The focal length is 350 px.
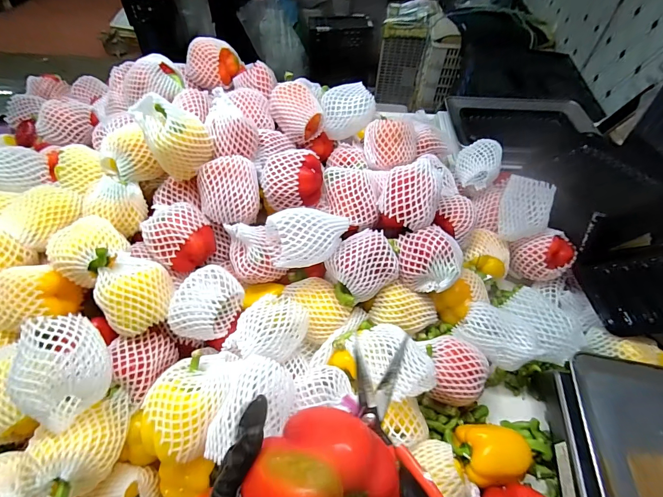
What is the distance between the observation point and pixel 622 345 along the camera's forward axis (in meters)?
0.549

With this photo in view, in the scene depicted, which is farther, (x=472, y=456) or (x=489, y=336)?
(x=489, y=336)

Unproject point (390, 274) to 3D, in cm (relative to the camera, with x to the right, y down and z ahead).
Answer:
(8.9, 4.2, 55.0)

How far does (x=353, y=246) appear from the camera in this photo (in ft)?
1.775

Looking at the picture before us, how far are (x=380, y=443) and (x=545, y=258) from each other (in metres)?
0.523

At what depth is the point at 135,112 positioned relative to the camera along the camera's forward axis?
1.623ft

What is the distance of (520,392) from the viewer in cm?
57.1

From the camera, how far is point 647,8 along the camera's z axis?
46.09 inches

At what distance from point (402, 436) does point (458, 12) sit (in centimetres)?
198.1

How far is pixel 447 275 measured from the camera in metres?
0.547

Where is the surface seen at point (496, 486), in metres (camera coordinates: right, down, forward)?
(0.202, 0.295, 0.437)

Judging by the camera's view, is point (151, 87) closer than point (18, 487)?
No

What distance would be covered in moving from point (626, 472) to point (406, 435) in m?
0.240

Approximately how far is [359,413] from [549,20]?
216.3cm

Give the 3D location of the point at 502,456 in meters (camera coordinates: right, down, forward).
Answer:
(0.214, 0.264, 0.448)

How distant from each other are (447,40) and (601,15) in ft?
1.798

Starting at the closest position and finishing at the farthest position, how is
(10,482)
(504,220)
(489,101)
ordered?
(10,482)
(504,220)
(489,101)

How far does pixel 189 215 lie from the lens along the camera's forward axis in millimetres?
541

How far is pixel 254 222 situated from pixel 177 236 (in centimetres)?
13.1

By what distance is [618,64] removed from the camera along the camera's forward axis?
1250 mm

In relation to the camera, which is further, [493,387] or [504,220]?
[504,220]

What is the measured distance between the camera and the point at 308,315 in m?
0.540

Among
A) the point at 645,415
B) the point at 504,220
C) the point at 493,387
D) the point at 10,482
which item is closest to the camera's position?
the point at 10,482
